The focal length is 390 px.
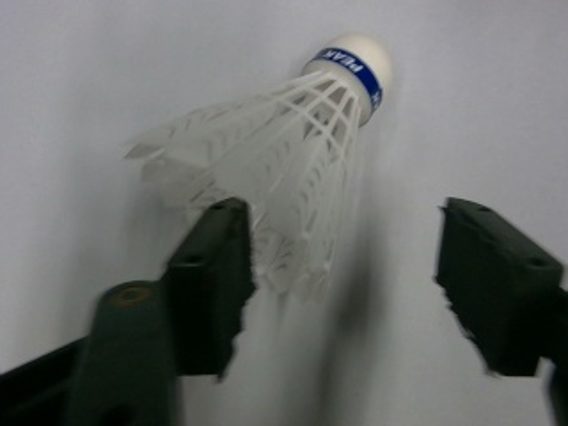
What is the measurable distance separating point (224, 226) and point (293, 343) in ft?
0.215

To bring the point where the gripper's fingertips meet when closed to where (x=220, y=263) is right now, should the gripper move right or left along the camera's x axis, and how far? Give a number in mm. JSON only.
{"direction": "left", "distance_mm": 29}

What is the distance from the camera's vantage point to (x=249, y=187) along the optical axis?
0.099 meters

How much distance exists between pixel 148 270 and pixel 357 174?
0.261ft

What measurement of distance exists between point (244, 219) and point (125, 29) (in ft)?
0.325

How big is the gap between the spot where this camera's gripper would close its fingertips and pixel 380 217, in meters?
0.027

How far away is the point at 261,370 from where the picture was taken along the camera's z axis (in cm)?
13.0

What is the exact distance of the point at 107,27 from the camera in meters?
0.143

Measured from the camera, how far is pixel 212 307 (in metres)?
0.071

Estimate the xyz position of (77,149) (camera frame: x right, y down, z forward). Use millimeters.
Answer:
(-72, -22, 139)

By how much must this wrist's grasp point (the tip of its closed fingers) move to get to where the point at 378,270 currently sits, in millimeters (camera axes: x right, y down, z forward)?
(16, 12, 19)

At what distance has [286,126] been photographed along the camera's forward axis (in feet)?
0.320

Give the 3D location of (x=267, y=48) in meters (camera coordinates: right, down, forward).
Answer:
(-0.006, -0.060, 0.141)

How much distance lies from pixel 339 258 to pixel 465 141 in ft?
0.205

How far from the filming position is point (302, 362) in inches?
5.12

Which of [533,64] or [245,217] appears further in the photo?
[533,64]

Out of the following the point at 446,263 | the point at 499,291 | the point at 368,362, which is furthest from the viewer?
the point at 368,362

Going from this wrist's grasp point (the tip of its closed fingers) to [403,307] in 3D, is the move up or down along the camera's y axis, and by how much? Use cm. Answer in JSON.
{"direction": "down", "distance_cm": 2.5}

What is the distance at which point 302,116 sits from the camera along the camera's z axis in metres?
0.105

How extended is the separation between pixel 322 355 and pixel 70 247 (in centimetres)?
9.3

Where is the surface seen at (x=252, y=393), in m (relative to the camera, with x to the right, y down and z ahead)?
(-0.010, 0.060, 0.130)

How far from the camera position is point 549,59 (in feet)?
0.448

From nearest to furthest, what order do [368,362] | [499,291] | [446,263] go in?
[499,291], [446,263], [368,362]

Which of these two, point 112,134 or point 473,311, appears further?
point 112,134

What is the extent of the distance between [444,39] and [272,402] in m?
0.143

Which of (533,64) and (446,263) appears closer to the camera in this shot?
(446,263)

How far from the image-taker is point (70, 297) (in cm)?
13.4
